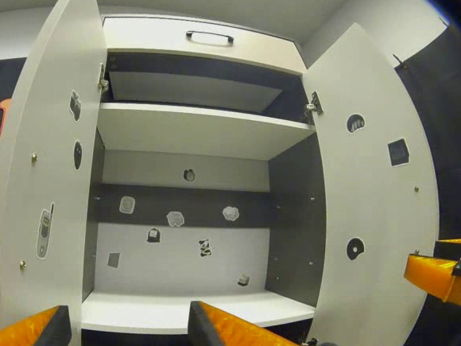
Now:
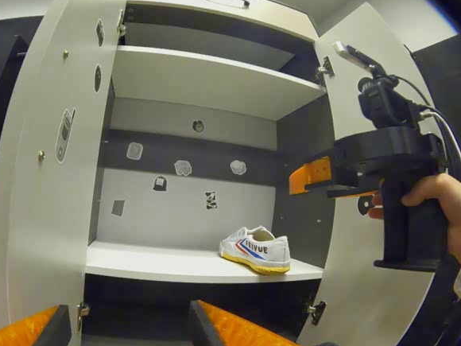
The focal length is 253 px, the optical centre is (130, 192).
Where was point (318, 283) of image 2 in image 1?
[309, 323]
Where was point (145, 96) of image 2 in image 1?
[133, 148]
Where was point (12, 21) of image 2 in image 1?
[3, 63]
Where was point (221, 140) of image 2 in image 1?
[212, 187]
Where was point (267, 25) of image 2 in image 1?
[252, 63]
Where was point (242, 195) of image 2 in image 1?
[235, 240]
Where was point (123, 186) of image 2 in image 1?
[117, 239]
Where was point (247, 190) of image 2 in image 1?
[241, 235]
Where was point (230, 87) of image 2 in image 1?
[218, 135]
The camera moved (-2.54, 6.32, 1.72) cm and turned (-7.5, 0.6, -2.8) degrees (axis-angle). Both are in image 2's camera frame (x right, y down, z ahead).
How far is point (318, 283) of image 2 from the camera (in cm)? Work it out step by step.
Match in image 1: (309, 323)
Lens distortion: too large to triangulate
Estimated depth ≈ 36.9 cm
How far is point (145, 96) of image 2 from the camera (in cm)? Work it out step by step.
Match in image 1: (133, 148)
Lens distortion: too large to triangulate
Estimated depth ≈ 59.5 cm
